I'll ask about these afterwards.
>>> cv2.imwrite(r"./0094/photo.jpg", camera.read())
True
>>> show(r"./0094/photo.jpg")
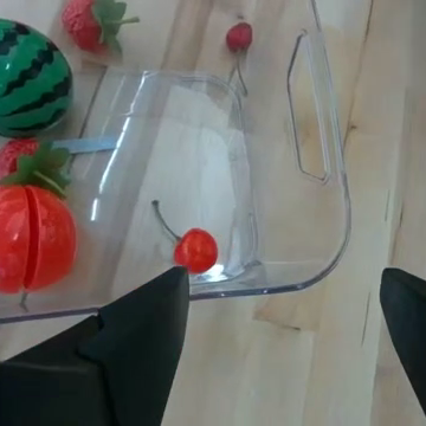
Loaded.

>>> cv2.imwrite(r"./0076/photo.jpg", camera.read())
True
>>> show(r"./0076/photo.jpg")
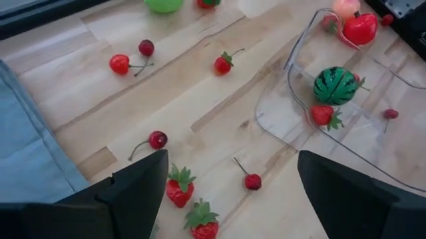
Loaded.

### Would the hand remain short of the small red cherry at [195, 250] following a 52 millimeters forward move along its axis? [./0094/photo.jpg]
Yes.

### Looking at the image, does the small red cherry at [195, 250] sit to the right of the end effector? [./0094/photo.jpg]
No.

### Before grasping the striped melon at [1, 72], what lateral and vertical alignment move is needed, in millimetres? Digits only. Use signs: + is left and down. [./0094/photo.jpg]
(131, -58)

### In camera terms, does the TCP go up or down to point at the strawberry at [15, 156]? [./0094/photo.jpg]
up

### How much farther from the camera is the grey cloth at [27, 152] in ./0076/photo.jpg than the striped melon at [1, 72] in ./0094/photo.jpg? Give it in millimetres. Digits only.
42

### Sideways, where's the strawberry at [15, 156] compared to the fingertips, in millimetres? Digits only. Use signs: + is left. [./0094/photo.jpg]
135

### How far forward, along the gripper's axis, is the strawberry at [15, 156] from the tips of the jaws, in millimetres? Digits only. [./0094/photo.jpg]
102

